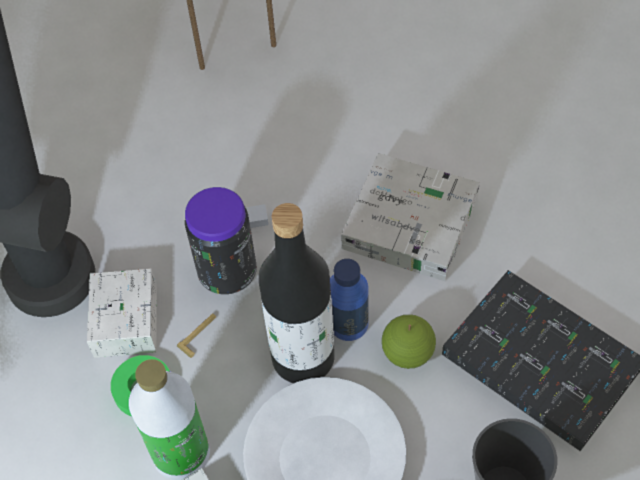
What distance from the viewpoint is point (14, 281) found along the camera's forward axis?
53.09 inches

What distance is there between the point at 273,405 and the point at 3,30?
1.665 feet

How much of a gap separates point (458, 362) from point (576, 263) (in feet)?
0.689

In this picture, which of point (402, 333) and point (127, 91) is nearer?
point (402, 333)

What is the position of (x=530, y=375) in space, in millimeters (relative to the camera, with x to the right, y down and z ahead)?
(243, 156, 1264)

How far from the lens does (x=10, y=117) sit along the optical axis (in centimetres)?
113.0

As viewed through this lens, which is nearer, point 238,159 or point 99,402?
point 99,402

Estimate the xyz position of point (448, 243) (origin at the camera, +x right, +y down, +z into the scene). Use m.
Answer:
(0.159, 0.004, 1.353)

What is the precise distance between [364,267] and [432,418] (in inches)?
8.62

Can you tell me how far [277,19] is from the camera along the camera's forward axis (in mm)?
1618

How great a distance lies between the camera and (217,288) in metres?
1.350

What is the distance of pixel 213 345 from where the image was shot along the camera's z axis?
4.361ft

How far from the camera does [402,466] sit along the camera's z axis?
1213mm

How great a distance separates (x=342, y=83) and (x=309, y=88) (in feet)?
0.155

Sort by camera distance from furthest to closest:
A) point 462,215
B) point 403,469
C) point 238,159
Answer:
point 238,159 → point 462,215 → point 403,469

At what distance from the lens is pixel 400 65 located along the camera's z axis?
5.119 feet

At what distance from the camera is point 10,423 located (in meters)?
1.284
